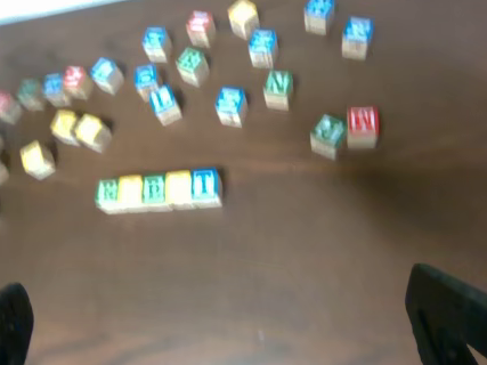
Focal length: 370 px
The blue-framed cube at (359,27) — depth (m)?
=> 0.448
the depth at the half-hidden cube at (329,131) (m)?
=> 0.405
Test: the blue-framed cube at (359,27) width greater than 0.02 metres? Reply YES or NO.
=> YES
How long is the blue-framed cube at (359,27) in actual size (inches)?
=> 2.0
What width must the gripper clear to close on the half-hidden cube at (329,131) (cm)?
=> 3.3
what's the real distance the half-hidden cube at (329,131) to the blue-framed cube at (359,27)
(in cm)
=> 14.7
